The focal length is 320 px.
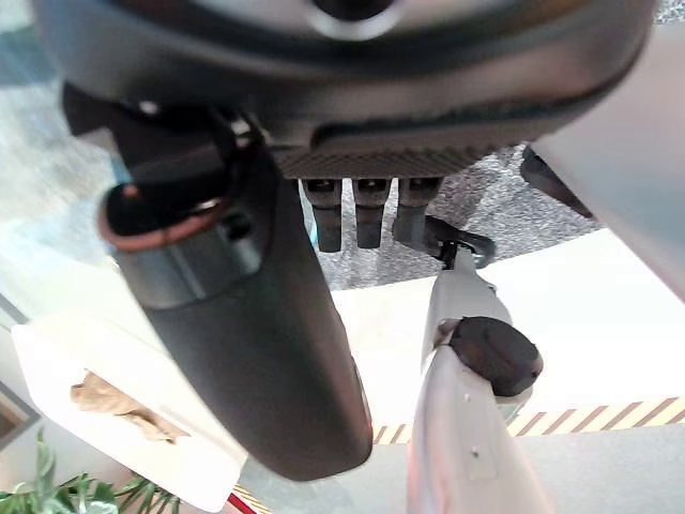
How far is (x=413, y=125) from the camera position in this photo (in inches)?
2.24

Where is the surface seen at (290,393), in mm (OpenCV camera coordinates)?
(-12, 30, 77)

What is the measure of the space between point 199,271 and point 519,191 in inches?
25.66

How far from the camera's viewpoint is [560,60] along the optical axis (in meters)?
0.046

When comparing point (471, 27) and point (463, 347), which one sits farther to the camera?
point (463, 347)

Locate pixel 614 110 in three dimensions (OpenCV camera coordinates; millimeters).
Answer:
(165, -93, 192)

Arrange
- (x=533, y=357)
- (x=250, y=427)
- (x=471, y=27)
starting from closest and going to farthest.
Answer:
(x=471, y=27)
(x=250, y=427)
(x=533, y=357)

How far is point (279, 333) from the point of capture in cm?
6.9

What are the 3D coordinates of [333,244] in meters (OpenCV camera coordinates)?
(-0.004, -0.012, 0.181)

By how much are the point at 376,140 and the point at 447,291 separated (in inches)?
17.96

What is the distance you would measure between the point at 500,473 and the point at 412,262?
0.507 m

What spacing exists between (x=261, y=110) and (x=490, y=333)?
13.33 inches

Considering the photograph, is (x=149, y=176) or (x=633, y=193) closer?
(x=149, y=176)

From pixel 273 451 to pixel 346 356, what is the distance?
0.100 feet

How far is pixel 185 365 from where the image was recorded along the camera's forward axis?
0.069 m

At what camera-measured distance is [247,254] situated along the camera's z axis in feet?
0.197

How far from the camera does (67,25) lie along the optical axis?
0.131 feet

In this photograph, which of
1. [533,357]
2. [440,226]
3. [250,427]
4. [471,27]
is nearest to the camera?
[471,27]

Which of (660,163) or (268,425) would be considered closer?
(268,425)

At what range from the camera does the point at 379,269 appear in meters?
0.752

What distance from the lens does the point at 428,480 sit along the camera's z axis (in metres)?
0.236

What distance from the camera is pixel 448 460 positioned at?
24.2 cm
